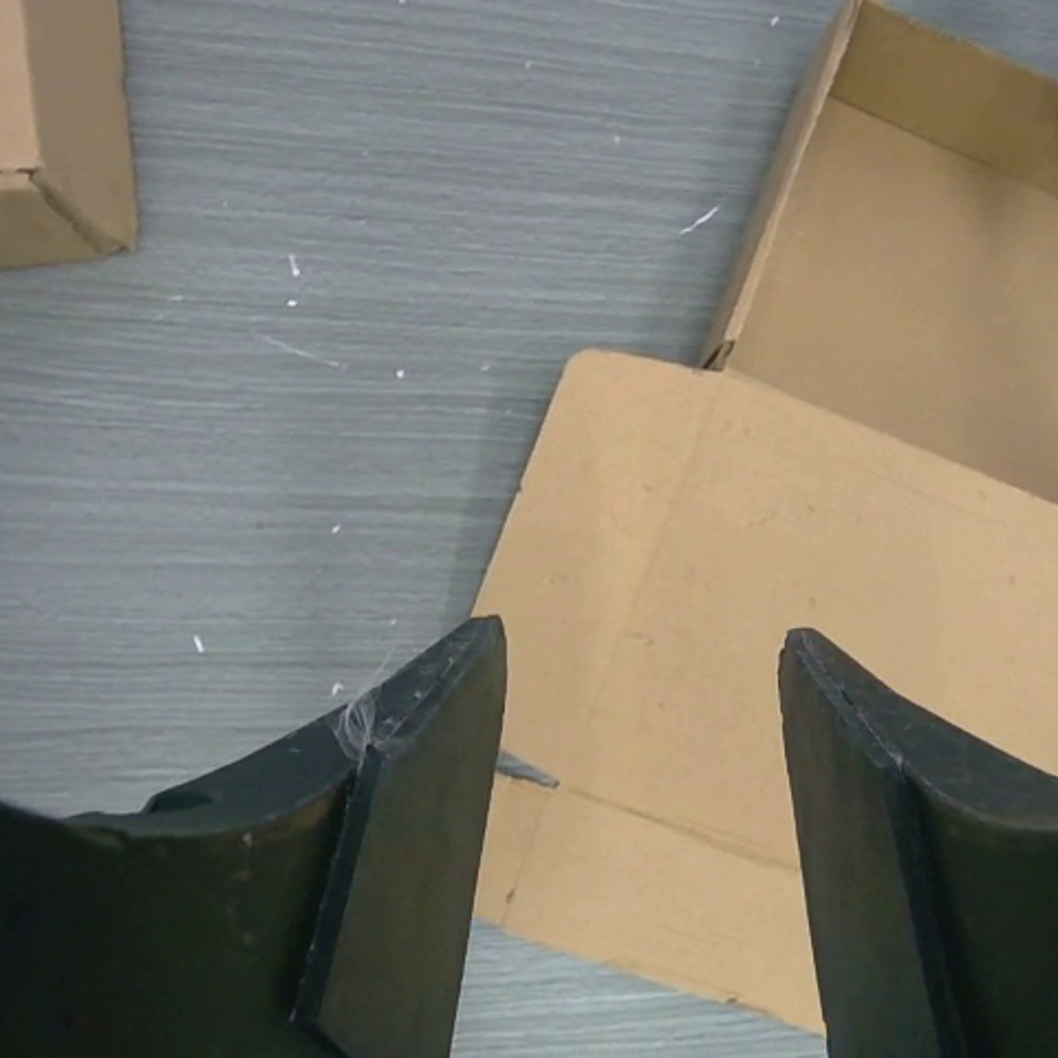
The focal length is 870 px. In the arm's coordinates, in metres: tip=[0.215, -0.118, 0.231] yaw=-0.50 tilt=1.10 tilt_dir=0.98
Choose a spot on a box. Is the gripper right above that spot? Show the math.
Box: at (36, 142)
Spot straight below the gripper: (547, 677)
Offset right in the image ≈ -0.192 m
Offset up in the image ≈ 0.184 m
Image right, in the arm's axes = (cos(yaw), sin(yaw)) = (cos(-0.50), sin(-0.50)) = (0.878, -0.479)
Image up, in the arm's axes = (-sin(yaw), cos(yaw)) = (0.479, 0.878)
Move = offset right * image right + offset up * image up = -0.192 * (0.878, -0.479) + 0.184 * (0.479, 0.878) = (-0.080, 0.254) m
Goal = tip + move = (0.215, -0.118) + (-0.080, 0.254) = (0.135, 0.136) m
Distance to move = sqrt((-0.080)^2 + 0.254^2) = 0.266 m
Lined up (within 0.02 m)? 0.266 >= 0.02, so no
